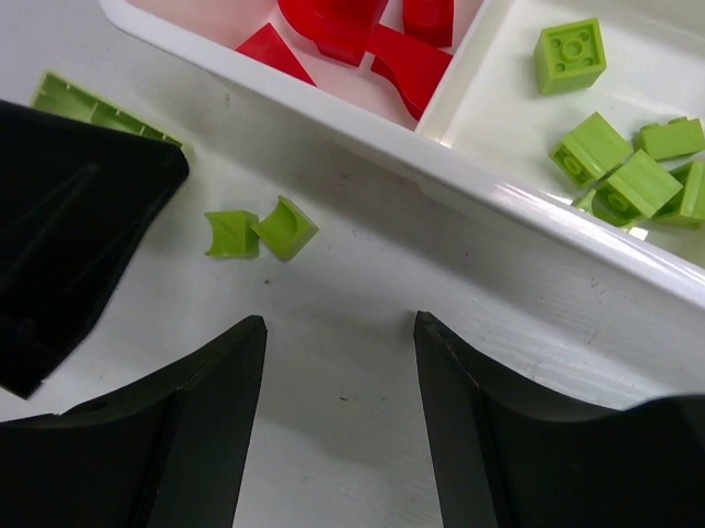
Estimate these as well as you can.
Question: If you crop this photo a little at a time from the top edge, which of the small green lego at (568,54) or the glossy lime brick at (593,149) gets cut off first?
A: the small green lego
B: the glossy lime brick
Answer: A: the small green lego

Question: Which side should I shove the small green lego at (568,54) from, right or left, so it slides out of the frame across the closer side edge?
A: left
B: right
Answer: A: left

